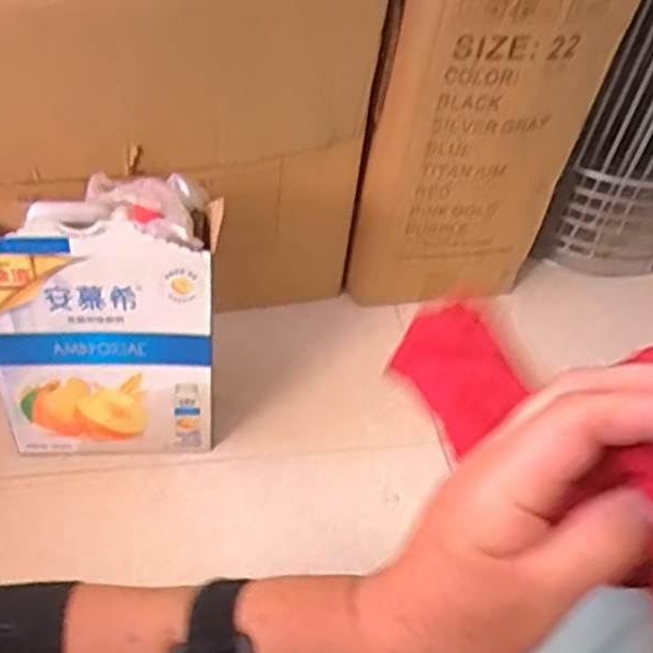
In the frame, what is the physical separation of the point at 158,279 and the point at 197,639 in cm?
56.3

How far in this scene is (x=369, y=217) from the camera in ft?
3.675

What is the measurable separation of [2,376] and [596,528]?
30.99 inches

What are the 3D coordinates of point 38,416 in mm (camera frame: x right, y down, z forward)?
(-372, 114, 912)

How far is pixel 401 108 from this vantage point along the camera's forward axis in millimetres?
1000

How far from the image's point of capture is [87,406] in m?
0.906

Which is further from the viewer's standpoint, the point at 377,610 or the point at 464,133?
the point at 464,133

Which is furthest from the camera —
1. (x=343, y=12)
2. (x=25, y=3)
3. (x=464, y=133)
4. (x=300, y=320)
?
(x=300, y=320)

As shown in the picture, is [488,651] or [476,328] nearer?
[488,651]

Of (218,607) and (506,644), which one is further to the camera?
(218,607)

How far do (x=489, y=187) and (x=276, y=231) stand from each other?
0.952ft

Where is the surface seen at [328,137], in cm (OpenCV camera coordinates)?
(-0.4, -23.3, 100.5)

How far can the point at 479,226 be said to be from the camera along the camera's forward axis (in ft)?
3.723

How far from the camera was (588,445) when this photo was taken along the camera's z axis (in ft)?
0.776

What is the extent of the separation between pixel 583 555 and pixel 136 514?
76.7 cm

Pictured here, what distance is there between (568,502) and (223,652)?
0.440 ft

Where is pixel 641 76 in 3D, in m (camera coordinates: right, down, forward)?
(0.406, -0.317, 1.121)

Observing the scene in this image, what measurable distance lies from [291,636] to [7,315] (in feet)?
2.129

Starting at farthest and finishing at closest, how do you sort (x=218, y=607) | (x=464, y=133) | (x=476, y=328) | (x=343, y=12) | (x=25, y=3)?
(x=464, y=133), (x=343, y=12), (x=25, y=3), (x=476, y=328), (x=218, y=607)

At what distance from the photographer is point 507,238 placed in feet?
3.805

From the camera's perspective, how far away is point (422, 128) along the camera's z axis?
1011 mm

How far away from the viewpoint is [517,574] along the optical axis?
0.235m

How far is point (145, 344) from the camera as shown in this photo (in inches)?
33.48
